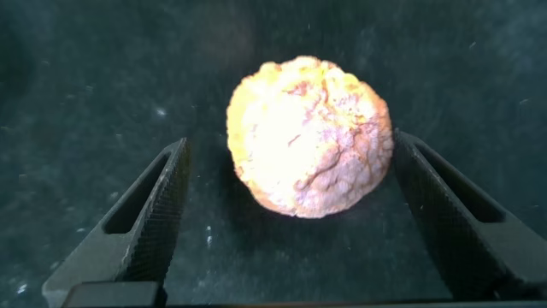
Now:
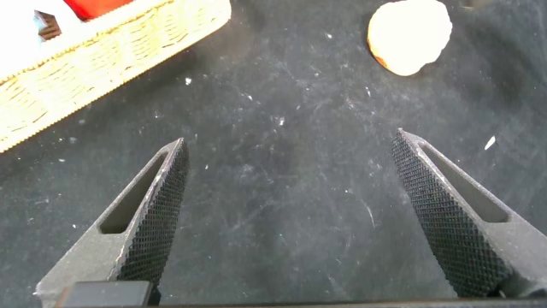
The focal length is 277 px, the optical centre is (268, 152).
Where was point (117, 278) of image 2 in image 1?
on the gripper
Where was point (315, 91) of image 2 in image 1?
hidden
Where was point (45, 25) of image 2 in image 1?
out of view
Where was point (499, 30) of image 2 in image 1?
out of view
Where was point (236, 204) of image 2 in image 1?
out of view
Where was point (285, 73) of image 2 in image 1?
[56, 196]
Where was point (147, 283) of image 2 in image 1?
on the gripper
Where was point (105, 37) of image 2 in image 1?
out of view
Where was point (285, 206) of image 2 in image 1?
out of view
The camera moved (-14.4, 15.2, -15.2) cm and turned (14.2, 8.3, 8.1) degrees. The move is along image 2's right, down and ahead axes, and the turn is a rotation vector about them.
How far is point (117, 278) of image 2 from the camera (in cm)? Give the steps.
Same point in image 1: it moves with the camera, so can't triangulate
Depth: about 6.7 cm
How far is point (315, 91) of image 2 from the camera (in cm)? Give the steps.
Same point in image 1: hidden, so can't triangulate
Depth: about 27.0 cm
